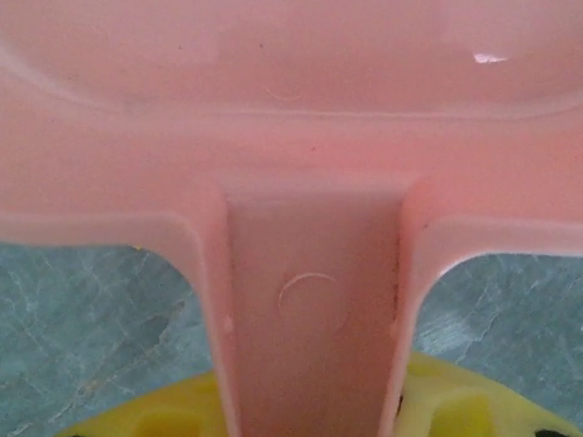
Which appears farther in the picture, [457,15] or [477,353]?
[477,353]

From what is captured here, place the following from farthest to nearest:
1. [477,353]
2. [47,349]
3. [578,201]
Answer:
[477,353], [47,349], [578,201]

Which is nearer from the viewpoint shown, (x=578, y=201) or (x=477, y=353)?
(x=578, y=201)

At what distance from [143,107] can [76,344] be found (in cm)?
25.5

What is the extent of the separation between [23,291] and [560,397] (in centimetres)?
37.9

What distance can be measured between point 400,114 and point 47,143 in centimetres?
5.1

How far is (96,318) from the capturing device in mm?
295

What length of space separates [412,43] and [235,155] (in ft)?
0.106

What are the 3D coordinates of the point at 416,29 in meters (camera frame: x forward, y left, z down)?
(0.073, -0.019, -0.029)

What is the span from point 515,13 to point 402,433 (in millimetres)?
62

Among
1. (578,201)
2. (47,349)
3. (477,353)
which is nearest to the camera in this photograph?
(578,201)

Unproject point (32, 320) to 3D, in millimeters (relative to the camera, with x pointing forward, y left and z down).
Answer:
(286, 146, 57)

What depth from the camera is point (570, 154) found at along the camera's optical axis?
0.066 m

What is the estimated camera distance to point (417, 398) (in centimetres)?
7.1

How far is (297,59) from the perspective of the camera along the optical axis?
74 millimetres

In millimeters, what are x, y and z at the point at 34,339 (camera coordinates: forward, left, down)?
(287, 145, 68)

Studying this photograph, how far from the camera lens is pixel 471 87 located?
75mm

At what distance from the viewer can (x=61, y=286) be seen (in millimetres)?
289

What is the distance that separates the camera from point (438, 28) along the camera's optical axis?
7.3 centimetres

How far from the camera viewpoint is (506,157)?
6.7 cm

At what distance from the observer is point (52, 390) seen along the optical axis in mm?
290
